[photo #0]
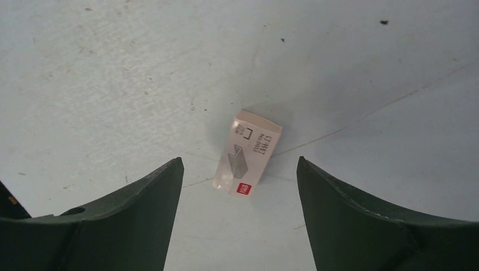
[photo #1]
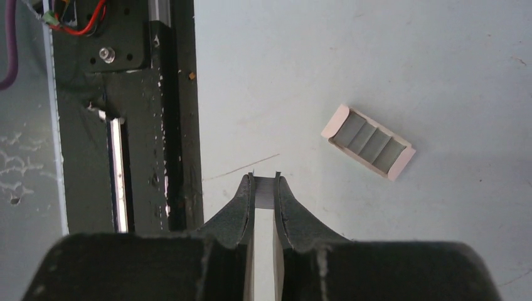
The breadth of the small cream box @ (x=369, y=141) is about 0.033 m.
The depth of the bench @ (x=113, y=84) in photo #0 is 0.166 m.
